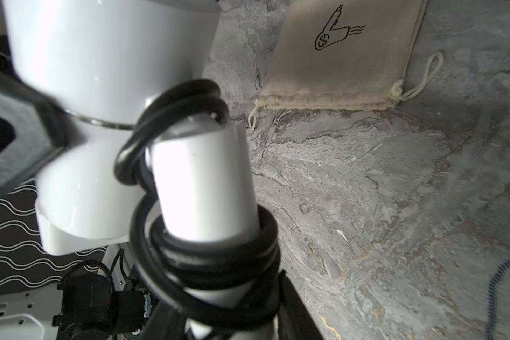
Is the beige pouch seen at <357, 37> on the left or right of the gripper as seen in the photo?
right
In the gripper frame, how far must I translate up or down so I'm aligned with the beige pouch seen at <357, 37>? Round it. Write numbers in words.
eight centimetres up
